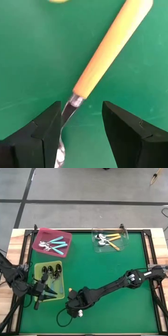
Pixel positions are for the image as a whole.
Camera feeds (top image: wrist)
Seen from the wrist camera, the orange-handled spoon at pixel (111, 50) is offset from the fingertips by 2.0 cm to the right.
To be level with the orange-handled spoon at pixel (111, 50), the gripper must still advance 2.1 cm.
